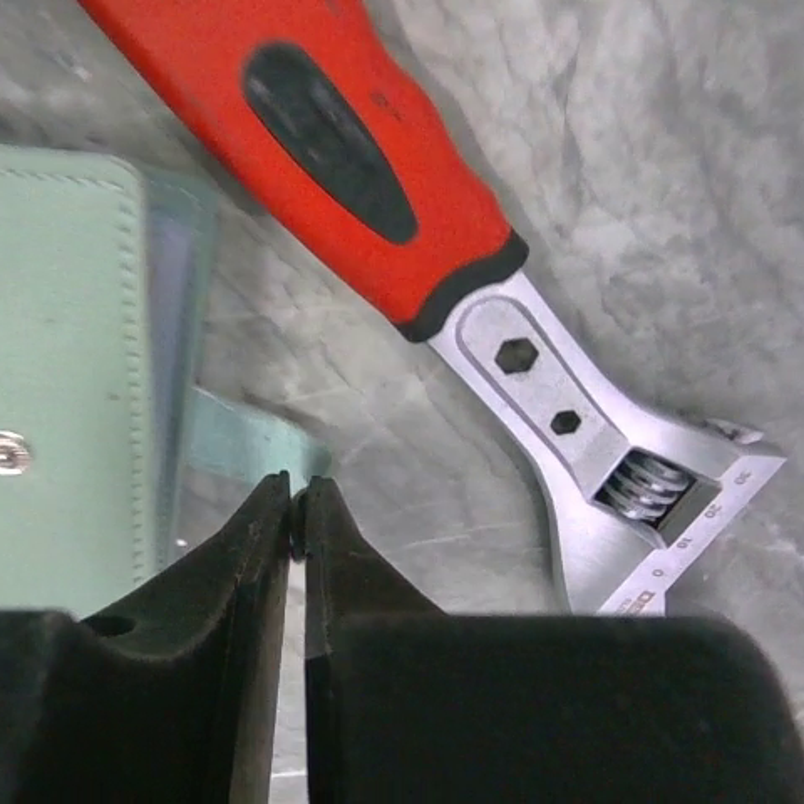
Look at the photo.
Looking through the camera, the wrench located at [273, 74] is about 4.6in away.
